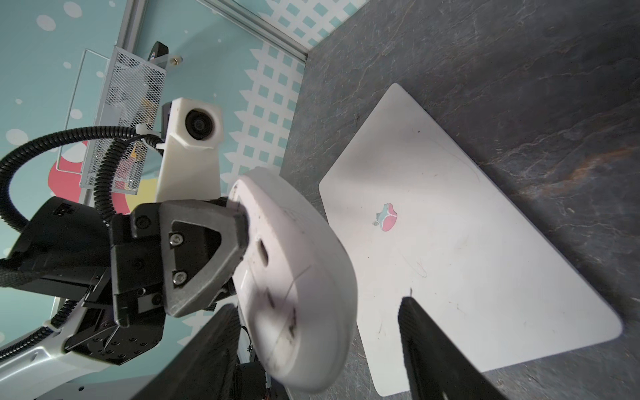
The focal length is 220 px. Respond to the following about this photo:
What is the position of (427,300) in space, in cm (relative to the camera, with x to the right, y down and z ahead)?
(11.6, 10.2, 22.8)

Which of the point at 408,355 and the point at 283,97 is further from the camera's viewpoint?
the point at 283,97

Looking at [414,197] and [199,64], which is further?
[199,64]

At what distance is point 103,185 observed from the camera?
0.583ft

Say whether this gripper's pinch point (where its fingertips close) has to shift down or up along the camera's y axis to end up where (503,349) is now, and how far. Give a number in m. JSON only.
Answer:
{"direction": "down", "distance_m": 0.063}

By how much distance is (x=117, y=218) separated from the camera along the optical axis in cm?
14.8

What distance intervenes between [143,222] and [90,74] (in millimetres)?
581

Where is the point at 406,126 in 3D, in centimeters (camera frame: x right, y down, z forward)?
(11.9, -8.1, 29.1)

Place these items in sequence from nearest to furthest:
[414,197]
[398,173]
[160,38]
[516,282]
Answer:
[516,282] < [414,197] < [398,173] < [160,38]

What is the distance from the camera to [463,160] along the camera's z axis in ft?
0.72

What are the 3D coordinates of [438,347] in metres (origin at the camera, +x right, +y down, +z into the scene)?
(0.036, 0.042, 0.065)

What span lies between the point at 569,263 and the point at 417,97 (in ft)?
0.73

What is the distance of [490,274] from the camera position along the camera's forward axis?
0.619ft

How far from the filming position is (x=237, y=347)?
82 mm

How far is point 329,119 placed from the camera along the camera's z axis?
487 millimetres

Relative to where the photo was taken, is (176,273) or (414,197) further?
(414,197)

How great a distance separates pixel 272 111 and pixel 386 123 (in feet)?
1.59

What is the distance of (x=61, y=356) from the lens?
8.28 inches

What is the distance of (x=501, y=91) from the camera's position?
21.8 cm

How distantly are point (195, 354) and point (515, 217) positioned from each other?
231 millimetres

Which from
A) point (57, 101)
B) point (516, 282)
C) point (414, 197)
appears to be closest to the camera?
point (516, 282)

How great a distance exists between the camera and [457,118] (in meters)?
0.25

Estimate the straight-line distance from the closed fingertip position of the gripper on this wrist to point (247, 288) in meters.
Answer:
0.04

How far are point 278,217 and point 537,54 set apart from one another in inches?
10.64

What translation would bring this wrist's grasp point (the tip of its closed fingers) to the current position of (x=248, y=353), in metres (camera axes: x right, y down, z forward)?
(-0.165, 0.318, 0.460)

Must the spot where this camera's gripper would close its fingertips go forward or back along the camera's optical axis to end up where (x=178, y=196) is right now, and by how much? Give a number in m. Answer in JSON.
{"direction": "forward", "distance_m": 0.078}

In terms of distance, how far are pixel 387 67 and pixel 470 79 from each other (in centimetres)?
14.8
